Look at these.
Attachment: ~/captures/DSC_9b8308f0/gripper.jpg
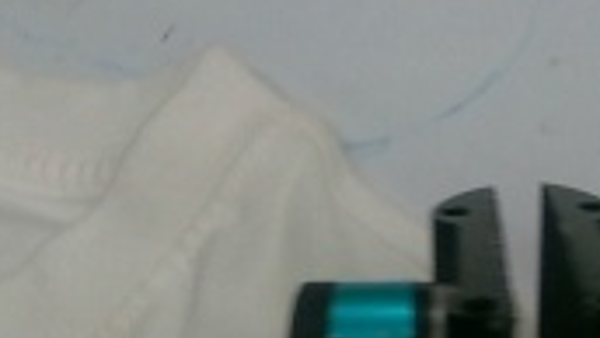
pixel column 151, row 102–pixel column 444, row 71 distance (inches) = 2.4
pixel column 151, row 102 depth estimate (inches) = 6.7
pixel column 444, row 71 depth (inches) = 6.0
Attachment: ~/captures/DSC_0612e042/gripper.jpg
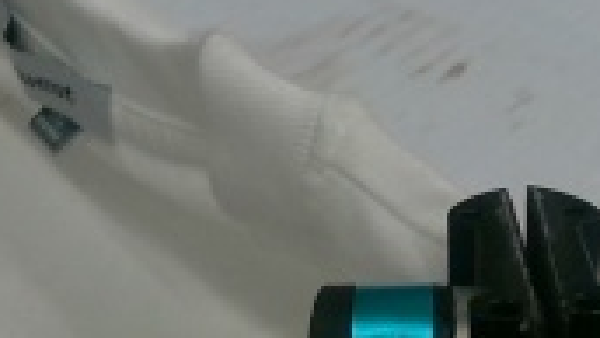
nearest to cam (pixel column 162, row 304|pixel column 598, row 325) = pixel column 598, row 325
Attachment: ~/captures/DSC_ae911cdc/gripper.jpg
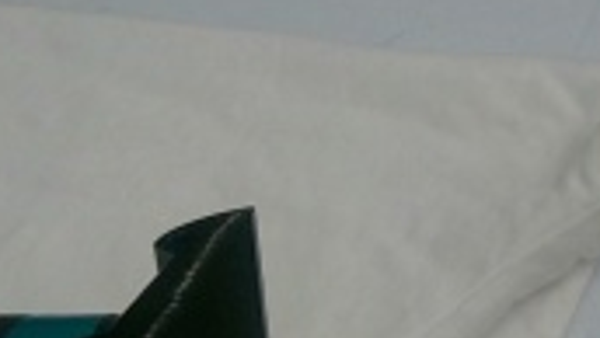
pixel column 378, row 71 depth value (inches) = 11.5
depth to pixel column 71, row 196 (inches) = 10.5
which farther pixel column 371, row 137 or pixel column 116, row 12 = pixel column 116, row 12
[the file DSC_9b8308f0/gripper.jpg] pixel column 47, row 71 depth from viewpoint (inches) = 7.3
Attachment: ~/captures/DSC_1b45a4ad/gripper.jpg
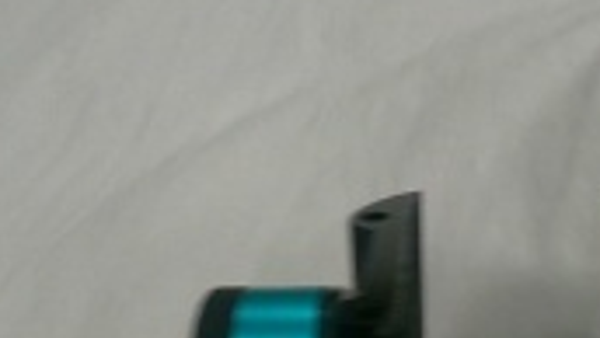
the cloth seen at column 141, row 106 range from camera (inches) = 8.8
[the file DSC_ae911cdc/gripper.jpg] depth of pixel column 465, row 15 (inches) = 12.6
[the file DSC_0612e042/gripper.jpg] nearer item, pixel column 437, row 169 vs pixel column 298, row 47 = pixel column 437, row 169
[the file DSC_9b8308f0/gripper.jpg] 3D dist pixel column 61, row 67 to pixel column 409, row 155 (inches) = 3.3
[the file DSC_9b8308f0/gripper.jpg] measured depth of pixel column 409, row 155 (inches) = 5.6
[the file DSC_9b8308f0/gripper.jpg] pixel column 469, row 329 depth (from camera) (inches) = 3.0
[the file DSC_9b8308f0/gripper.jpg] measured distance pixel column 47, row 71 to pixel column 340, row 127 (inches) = 2.8
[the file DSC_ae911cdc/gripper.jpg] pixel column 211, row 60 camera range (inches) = 12.7
